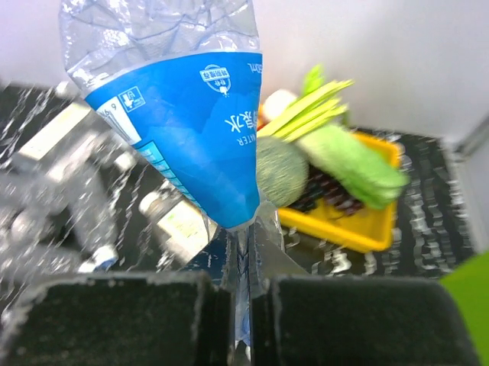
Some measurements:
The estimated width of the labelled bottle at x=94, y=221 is 0.07 m.
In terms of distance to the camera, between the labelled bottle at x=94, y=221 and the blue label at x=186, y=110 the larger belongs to the labelled bottle.
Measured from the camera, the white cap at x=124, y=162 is 0.59 m away.
